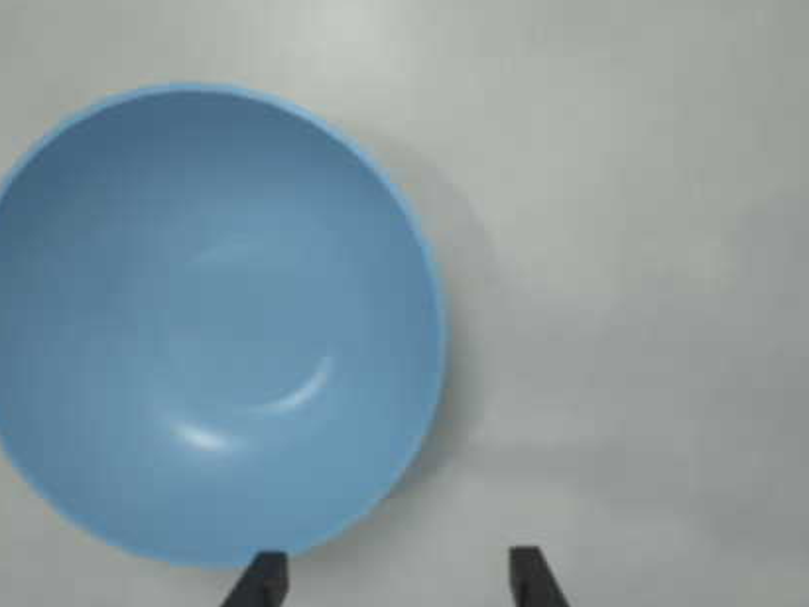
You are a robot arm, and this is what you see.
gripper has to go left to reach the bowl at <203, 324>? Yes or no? yes
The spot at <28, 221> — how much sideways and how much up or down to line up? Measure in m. 0.15 m left; 0.10 m up
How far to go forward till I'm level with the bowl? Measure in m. 0.10 m
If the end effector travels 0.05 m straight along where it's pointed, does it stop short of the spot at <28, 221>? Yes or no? yes
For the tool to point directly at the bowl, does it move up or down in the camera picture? up
